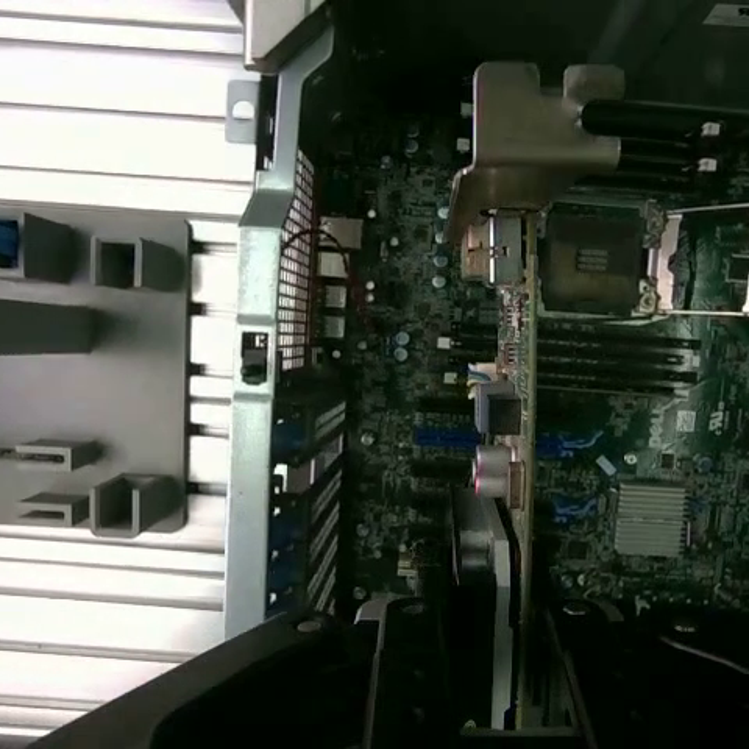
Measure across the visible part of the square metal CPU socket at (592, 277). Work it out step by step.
Actual size ≈ 6.3 cm
Opposite edges: (592, 212), (592, 315)
Size in the image = 315 − 212 = 103 px
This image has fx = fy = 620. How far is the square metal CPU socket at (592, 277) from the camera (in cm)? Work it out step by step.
Distance = focal length × actual size ÷ size in the image = 620 × 6.3 ÷ 103 = 37.9 cm
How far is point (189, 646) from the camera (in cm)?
41.7
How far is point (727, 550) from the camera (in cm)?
39.0
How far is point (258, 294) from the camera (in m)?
0.231
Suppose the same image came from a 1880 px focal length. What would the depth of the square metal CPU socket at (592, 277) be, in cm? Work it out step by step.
Distance = focal length × actual size ÷ size in the image = 1880 × 6.3 ÷ 103 = 115.0 cm
